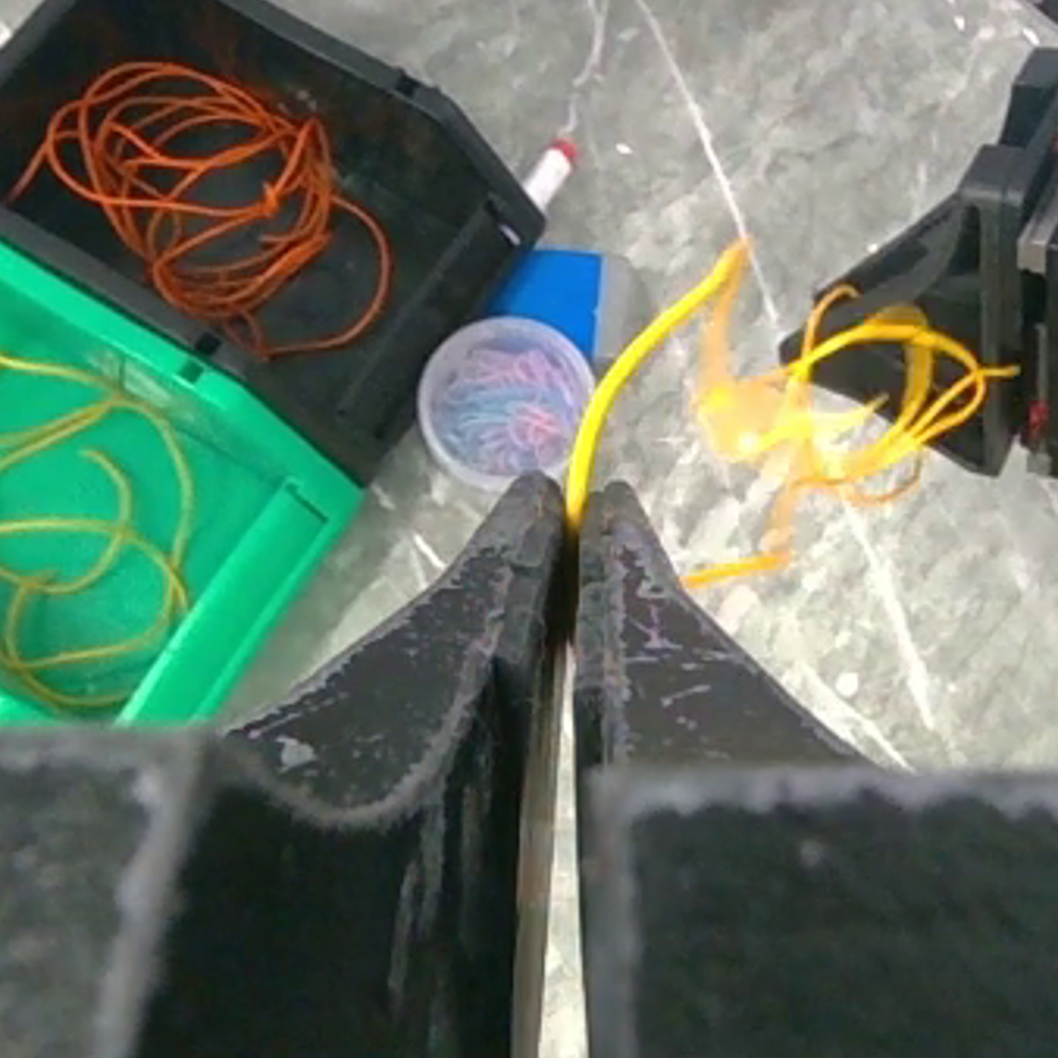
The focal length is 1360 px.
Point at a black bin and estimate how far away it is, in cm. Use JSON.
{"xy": [136, 4], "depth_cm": 49.1}
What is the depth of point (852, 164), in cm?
55.9
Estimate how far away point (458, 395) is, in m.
0.458
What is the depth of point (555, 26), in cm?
56.9
